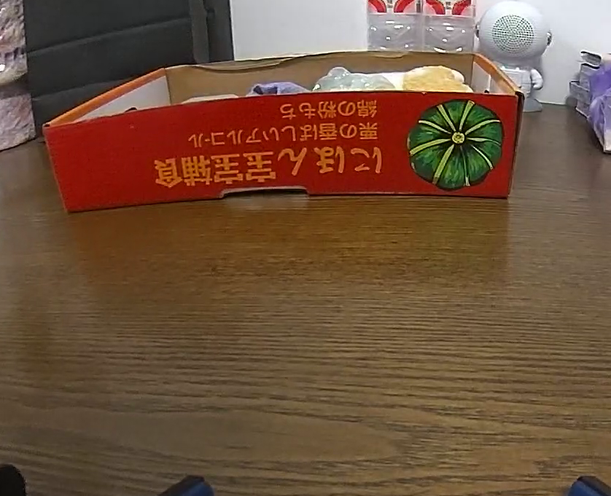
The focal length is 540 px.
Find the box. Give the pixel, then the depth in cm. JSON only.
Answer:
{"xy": [283, 152], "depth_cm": 34.6}

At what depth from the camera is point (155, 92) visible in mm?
537

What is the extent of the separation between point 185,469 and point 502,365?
4.83 inches

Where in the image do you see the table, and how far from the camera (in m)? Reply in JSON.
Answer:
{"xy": [392, 341], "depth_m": 0.214}

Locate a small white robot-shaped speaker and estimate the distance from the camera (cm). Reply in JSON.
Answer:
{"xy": [512, 43], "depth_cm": 55.4}

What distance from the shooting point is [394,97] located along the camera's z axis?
0.317 metres

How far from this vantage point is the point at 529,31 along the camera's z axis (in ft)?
1.782

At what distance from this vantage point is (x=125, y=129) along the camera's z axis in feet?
1.156

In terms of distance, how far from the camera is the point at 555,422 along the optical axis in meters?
0.164

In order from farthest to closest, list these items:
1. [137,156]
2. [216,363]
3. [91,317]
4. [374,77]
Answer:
[374,77] → [137,156] → [91,317] → [216,363]

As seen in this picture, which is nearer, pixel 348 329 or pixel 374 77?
pixel 348 329

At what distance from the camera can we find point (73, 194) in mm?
385

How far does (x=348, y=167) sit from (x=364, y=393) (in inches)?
7.40

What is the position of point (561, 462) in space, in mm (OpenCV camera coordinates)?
(81, 66, 148)

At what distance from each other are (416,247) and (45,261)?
0.756 ft

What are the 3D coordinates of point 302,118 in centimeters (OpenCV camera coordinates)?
(-0.3, -8.1, 33.3)

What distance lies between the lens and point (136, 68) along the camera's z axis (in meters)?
0.609

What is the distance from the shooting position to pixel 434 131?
32.3 cm

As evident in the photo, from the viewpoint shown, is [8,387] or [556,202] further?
[556,202]

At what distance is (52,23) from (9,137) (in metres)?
0.181
